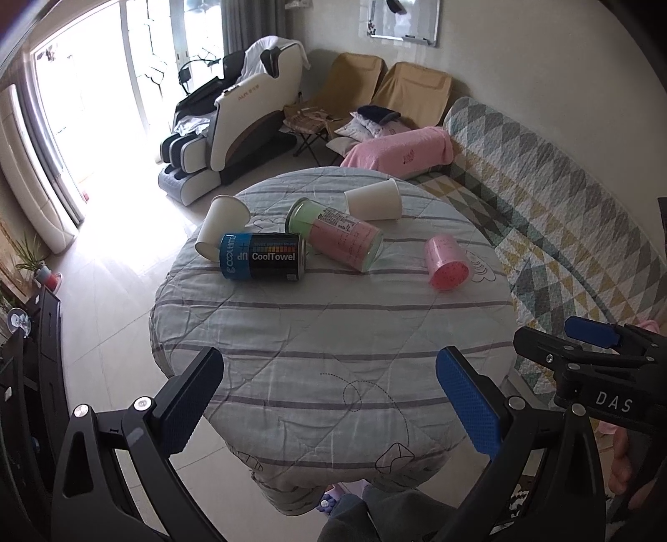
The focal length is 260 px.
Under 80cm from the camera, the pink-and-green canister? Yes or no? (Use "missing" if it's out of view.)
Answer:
yes
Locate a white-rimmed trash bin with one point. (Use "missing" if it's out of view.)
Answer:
missing
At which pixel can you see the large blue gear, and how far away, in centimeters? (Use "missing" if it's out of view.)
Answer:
missing
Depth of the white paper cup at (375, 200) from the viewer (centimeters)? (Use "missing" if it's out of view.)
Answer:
around 40.2cm
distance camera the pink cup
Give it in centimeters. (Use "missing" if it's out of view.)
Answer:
around 31.4cm
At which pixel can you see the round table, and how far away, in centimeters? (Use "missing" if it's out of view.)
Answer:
(334, 342), 31.0cm
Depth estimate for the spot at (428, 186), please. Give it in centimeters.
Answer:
around 111.8cm
